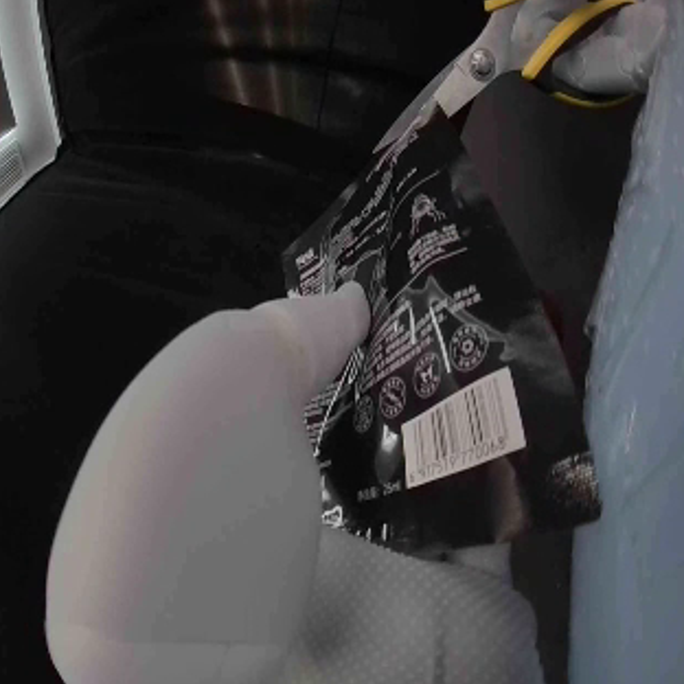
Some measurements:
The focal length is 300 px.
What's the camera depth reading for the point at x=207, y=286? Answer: about 28.8 inches
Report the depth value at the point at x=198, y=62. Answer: about 29.1 inches
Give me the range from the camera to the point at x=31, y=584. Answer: about 10.3 inches
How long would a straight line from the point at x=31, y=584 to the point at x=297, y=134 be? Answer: about 47.9 inches
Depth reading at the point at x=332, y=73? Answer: about 31.4 inches
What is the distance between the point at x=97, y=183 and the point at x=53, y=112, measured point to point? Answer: about 14.3 inches
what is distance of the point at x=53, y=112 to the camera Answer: about 27.2 inches
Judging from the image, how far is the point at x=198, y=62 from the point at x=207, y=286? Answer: about 24.6 inches
